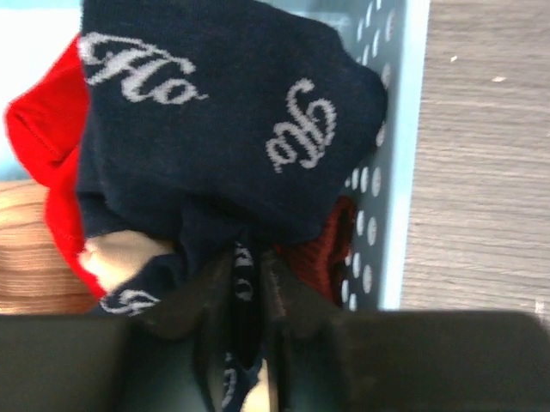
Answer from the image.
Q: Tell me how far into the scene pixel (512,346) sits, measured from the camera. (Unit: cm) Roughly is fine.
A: 3 centimetres
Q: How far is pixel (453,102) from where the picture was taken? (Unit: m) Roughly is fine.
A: 0.18 metres
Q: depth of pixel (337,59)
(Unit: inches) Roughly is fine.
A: 4 inches
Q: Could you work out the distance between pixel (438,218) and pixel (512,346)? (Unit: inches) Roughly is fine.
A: 6 inches
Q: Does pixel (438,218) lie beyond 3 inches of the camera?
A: yes
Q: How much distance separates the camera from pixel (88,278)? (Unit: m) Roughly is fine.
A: 0.14 metres
